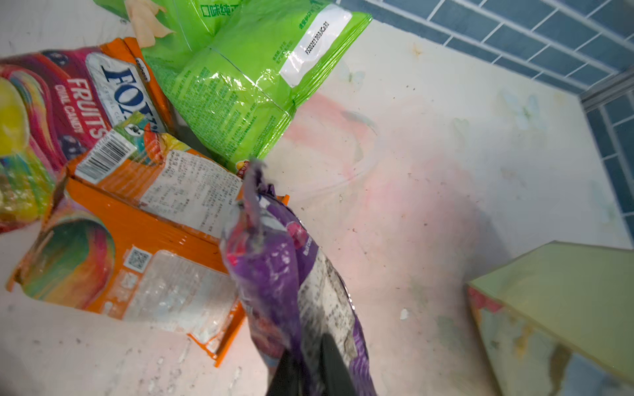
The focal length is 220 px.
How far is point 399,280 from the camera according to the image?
24.8 centimetres

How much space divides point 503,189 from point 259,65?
391mm

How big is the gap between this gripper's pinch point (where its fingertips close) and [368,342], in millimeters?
155

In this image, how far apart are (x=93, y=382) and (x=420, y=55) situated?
1.698 feet

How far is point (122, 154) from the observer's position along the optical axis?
0.152 metres

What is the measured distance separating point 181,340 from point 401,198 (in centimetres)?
26.1

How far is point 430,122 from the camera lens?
1.068 feet

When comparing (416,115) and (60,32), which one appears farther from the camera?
(416,115)

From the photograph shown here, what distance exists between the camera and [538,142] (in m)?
0.411

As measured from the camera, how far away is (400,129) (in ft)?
0.993

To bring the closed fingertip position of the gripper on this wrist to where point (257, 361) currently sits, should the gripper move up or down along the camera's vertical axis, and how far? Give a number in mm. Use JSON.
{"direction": "down", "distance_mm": 66}

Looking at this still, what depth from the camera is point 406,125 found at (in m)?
0.308

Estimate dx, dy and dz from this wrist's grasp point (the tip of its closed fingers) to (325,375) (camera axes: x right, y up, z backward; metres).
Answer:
(0.005, 0.002, 0.024)

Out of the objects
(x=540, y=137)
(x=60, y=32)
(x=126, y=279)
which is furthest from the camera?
(x=540, y=137)

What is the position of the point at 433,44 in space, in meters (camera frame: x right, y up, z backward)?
(0.210, 0.266, -0.376)

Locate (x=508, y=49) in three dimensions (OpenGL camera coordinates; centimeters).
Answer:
(37.7, 29.0, -42.2)

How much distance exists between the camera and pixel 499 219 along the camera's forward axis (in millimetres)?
325

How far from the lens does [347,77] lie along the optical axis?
293 mm

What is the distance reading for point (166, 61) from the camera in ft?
0.534

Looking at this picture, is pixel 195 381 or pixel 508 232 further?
pixel 508 232

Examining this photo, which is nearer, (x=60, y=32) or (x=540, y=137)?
(x=60, y=32)

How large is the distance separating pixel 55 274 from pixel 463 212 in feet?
1.310

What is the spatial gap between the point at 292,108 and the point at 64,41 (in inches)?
8.47

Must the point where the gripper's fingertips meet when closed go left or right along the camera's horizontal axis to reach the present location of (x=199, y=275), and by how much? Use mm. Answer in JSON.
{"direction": "left", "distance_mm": 75}

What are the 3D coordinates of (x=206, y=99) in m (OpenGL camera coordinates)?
(-0.075, 0.077, -0.161)

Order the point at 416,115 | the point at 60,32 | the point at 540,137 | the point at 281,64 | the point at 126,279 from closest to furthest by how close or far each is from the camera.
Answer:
the point at 126,279, the point at 281,64, the point at 60,32, the point at 416,115, the point at 540,137
